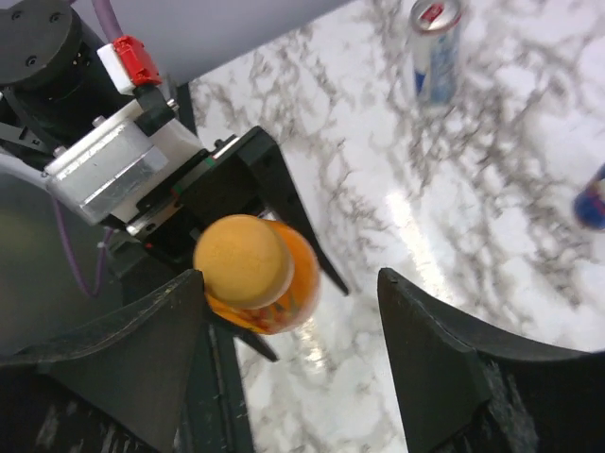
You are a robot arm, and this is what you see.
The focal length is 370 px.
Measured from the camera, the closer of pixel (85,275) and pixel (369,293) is pixel (369,293).
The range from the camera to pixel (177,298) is 117 mm.
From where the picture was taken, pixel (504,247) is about 414 mm away.
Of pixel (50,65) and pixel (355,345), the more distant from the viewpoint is pixel (355,345).
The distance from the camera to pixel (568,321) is 373 mm.
